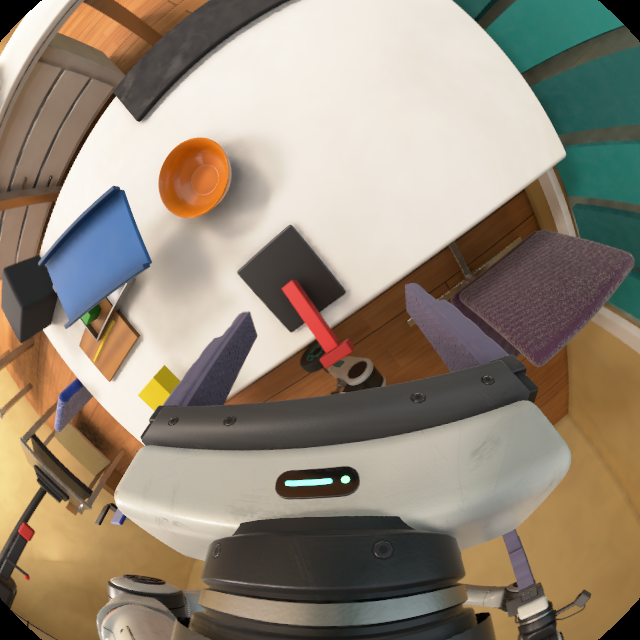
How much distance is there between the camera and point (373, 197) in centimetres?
34.8

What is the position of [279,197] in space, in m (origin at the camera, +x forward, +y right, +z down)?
(0.354, -0.061, -0.186)

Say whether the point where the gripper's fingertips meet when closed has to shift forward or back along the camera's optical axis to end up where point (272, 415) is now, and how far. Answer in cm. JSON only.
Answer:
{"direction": "back", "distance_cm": 13.4}

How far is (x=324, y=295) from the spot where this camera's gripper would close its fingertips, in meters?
0.201

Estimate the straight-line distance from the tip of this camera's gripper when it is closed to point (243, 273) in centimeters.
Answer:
23.9

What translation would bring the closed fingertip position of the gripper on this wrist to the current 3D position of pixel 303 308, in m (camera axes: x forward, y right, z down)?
(0.168, -0.031, -0.009)

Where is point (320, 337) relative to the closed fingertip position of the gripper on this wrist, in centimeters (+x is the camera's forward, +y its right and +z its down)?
(16.7, -0.6, 3.3)

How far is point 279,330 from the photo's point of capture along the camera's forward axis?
17.47 inches

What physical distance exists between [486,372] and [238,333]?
15.7 centimetres

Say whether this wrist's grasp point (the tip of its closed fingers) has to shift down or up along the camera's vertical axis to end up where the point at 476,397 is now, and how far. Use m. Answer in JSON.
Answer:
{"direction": "down", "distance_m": 0.030}

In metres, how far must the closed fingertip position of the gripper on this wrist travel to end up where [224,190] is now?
0.241

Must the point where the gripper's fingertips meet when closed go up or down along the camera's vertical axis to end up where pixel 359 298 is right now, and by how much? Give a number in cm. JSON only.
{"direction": "up", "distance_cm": 2.8}

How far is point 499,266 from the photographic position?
2.005ft

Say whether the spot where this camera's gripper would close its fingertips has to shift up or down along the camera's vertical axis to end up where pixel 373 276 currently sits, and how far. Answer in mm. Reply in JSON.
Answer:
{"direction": "up", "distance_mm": 62}

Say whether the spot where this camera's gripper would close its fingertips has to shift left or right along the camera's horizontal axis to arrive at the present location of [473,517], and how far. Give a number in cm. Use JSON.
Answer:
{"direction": "right", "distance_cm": 2.5}

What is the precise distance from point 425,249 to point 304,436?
1.261 feet

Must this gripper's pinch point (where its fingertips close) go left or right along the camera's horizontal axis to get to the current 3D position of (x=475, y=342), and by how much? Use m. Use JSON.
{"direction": "right", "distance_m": 0.065}

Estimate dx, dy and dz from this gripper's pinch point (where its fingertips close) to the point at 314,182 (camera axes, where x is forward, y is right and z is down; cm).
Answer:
(13.5, -1.5, -19.7)

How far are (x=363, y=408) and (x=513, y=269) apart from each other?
2.392 ft

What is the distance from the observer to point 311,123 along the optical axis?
30.4cm
